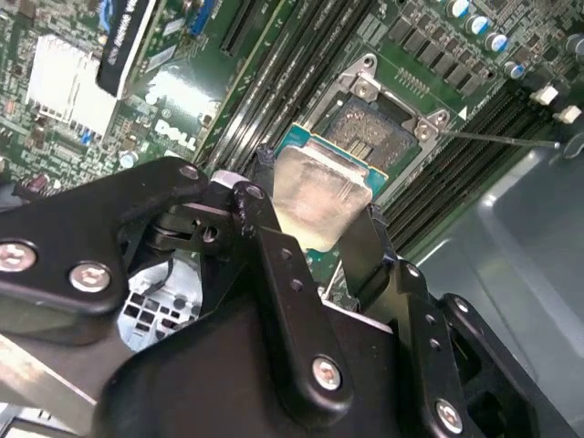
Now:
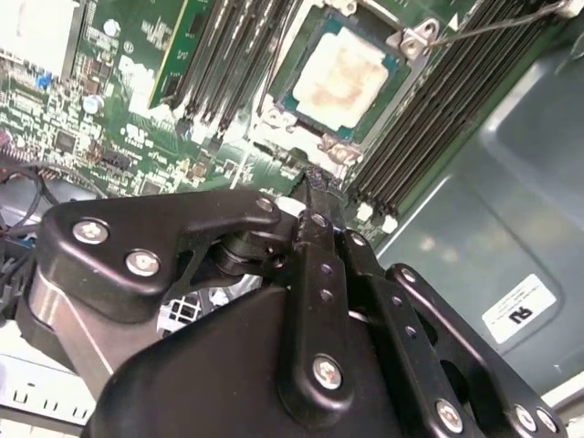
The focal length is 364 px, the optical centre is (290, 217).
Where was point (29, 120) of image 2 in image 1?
[67, 167]
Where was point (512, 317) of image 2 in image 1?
hidden
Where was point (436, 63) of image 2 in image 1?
[444, 145]
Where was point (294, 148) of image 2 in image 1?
hidden
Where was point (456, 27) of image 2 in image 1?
[465, 117]
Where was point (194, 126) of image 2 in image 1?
hidden
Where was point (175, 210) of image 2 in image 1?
on the gripper
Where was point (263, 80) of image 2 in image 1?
hidden
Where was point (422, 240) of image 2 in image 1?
hidden
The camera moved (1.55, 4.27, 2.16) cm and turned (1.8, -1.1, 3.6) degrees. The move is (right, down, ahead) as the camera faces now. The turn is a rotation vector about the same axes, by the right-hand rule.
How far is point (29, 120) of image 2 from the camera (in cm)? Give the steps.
In image 1: (67, 167)
Lens distortion: small
With the camera's turn undone = (67, 167) rotated by (-1.8, 1.1, -3.6) degrees = (75, 193)
Disparity in y = 193 − 120 = 73 px
Pixels from centre = 193 − 217 = -24 px
Depth = (focal length × move down − pixels from centre × move ahead) ÷ disparity = (364 × 4.27 − (-24) × 2.16) ÷ 73 = (1554.28 − (-51.84)) ÷ 73 = 1606.12 ÷ 73 = 22.0 cm
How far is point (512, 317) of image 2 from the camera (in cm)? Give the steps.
In image 1: hidden, so can't triangulate
Depth by eye ≈ 15.4 cm
